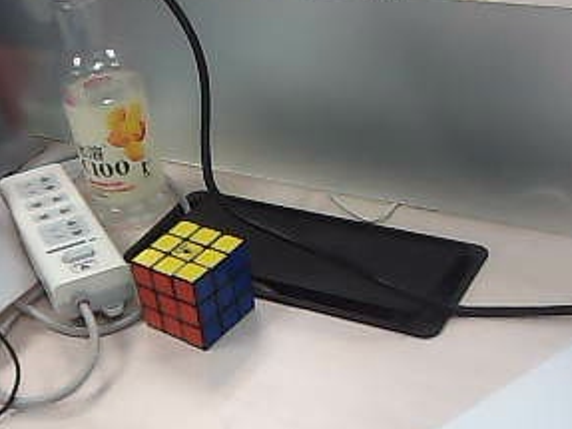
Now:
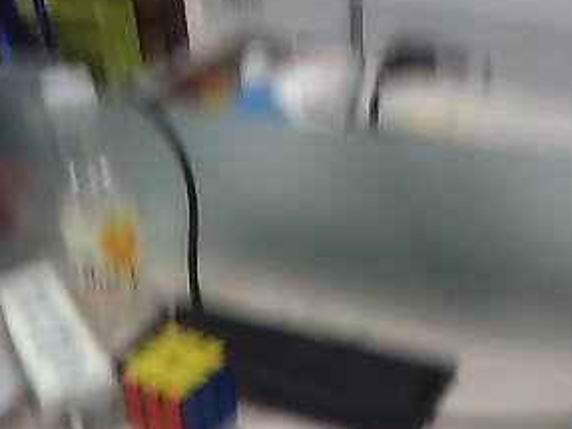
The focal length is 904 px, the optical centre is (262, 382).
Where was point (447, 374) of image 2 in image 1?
[474, 262]
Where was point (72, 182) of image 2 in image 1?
[77, 67]
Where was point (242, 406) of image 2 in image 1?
[259, 297]
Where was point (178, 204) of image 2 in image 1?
[189, 88]
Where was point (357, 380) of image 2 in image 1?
[380, 270]
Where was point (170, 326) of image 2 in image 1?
[184, 220]
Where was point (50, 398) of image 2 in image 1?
[61, 290]
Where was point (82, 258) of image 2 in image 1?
[90, 147]
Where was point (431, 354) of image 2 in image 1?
[457, 242]
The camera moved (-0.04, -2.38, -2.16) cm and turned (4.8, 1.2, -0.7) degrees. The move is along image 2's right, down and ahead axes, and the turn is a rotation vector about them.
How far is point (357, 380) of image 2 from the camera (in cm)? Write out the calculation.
In image 1: (380, 270)
Lens distortion: small
Without the rotation = (380, 270) rotated by (-4.8, -1.2, 0.7) degrees = (361, 348)
Parallax in y = 348 - 380 = -32 px
Pixels from centre = 348 - 382 = -34 px
Depth = (focal length · move down - pixels from centre · move ahead) / parallax = (904 · (-2.38) - (-34) · (-2.16)) / (-32) = (-2151.52 - 73.44) / (-32) = -2224.96 / (-32) = 69.5 cm
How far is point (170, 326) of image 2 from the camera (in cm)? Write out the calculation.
In image 1: (184, 220)
Lens distortion: small
Without the rotation = (184, 220) rotated by (-4.8, -1.2, 0.7) degrees = (167, 296)
Parallax in y = 296 - 326 = -30 px
Pixels from centre = 296 - 382 = -86 px
Depth = (focal length · move down - pixels from centre · move ahead) / parallax = (904 · (-2.38) - (-86) · (-2.16)) / (-30) = (-2151.52 - 185.76) / (-30) = -2337.28 / (-30) = 77.9 cm
